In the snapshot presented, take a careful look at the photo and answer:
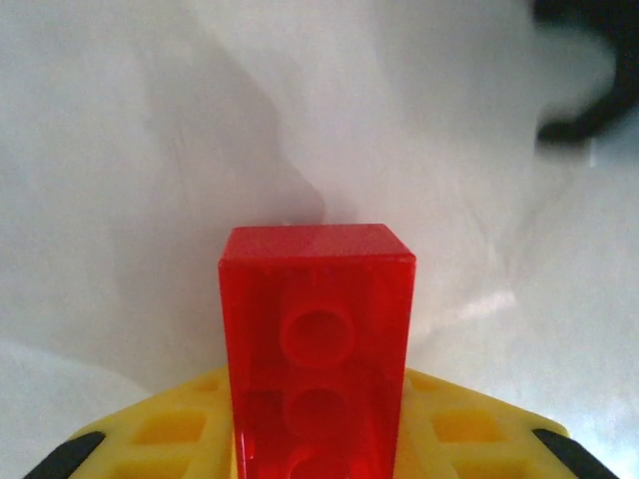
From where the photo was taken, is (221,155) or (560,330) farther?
(560,330)

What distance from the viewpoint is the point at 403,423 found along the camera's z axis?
0.222 feet

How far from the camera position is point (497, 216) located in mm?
95

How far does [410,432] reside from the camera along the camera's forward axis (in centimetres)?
6.4

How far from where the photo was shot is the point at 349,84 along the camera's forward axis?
0.079 metres

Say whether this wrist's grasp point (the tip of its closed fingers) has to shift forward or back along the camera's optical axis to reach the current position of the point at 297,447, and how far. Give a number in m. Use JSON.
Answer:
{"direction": "back", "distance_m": 0.022}

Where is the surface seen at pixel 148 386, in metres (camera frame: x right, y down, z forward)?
(-0.039, 0.034, 0.091)

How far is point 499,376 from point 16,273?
0.401 feet

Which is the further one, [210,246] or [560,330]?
[560,330]

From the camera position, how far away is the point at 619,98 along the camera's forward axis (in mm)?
92

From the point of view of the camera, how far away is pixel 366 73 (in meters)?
0.079

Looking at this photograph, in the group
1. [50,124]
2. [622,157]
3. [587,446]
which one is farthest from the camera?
[587,446]

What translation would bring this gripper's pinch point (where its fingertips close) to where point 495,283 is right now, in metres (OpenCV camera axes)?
(0.046, -0.024, 0.009)

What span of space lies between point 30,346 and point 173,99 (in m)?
0.060

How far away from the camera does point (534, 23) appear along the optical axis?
82 millimetres

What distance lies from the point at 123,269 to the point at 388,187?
0.195 feet

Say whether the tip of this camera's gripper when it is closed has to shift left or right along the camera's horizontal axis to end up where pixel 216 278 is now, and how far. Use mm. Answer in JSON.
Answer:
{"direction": "left", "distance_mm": 22}

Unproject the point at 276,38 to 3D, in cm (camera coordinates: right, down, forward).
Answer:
(-0.7, -3.8, 7.4)

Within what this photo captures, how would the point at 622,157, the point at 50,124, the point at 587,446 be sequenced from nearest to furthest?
the point at 50,124 < the point at 622,157 < the point at 587,446

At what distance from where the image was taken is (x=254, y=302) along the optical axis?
0.062 meters

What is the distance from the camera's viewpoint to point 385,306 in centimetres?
6.5

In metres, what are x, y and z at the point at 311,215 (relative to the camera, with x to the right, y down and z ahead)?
(-0.001, -0.006, 0.086)

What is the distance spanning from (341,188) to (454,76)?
1.32 inches

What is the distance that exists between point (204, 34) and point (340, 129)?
0.102 feet

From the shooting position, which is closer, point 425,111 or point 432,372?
point 425,111

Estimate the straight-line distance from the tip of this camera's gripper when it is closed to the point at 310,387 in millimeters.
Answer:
27

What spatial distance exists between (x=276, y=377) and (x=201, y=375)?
2.5 centimetres
